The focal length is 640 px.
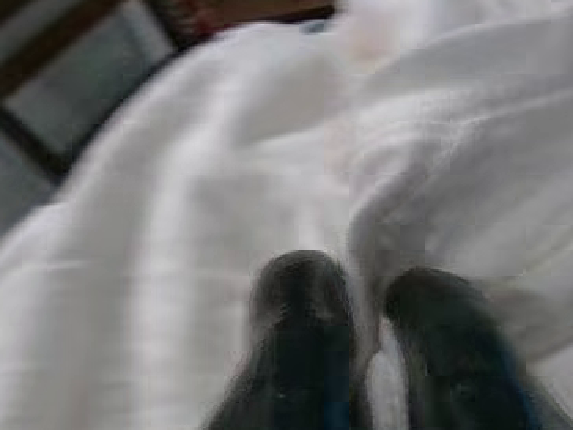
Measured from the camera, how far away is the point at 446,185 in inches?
3.85

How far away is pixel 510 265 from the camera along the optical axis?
4.00 inches

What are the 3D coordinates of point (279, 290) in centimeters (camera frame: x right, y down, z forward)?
(-0.1, 1.0, 8.8)

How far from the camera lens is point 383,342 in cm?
8.6

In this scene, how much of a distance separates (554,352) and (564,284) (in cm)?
1.1

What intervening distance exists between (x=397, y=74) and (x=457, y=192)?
22 millimetres

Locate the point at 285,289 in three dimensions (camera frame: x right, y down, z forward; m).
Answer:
(0.000, 0.010, 0.087)

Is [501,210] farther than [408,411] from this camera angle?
Yes

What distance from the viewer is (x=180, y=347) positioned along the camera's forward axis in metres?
0.11

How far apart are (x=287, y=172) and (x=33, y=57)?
95.0cm

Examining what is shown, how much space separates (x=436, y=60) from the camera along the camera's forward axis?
104 millimetres

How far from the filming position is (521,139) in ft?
0.33

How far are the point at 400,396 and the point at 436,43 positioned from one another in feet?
0.20

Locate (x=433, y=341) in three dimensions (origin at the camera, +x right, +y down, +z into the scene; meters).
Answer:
(0.017, 0.015, 0.074)

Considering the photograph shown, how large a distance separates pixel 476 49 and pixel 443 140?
0.02 m

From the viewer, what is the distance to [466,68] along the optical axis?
0.10 metres

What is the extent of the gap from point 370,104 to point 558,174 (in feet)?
0.11

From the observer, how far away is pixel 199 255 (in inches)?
4.69

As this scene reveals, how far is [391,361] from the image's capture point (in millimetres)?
80
